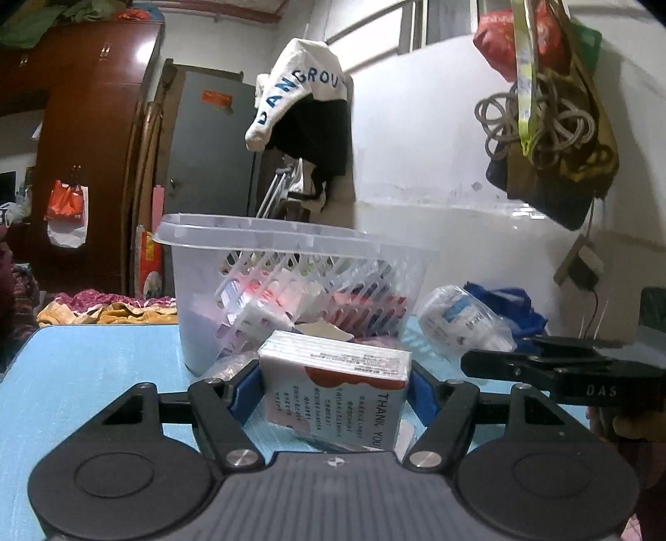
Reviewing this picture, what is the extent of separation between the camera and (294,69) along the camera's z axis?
105.3cm

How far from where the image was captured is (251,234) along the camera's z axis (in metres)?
0.217

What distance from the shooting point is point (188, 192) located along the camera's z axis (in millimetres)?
2323

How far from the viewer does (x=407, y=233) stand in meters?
1.086

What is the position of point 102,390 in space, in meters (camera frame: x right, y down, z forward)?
(-0.188, 0.078, 0.193)

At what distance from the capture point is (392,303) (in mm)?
325

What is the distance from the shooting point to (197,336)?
0.241 m

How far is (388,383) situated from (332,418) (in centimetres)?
3.3

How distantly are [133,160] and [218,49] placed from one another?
142.8cm

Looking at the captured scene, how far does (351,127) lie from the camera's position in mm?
1341

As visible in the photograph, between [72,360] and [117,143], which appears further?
[117,143]

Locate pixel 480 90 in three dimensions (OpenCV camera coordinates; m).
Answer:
(0.476, -0.658, 0.755)

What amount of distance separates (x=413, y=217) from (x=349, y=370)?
3.350 ft

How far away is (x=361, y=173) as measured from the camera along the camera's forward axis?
1300 millimetres

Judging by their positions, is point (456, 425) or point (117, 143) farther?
point (117, 143)

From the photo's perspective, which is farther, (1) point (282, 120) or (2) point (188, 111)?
(2) point (188, 111)

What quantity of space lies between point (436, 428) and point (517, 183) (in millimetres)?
624
